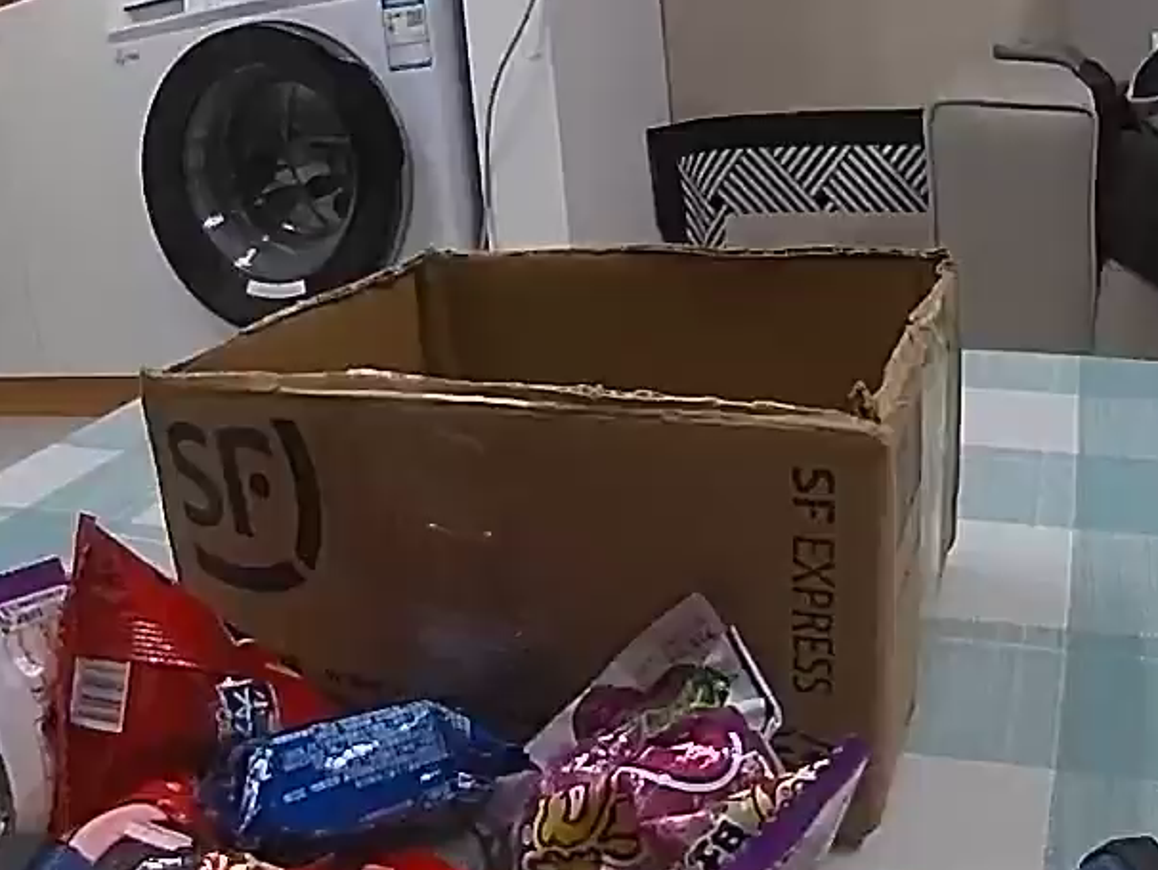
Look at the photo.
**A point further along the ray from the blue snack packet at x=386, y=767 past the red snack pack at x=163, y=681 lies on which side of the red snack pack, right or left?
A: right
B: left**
B: left

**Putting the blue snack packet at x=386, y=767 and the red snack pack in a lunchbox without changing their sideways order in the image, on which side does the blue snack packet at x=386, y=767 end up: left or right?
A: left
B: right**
B: right

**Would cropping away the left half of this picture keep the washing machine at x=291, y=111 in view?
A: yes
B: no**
B: no

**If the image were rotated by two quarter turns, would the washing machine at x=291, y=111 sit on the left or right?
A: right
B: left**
A: right

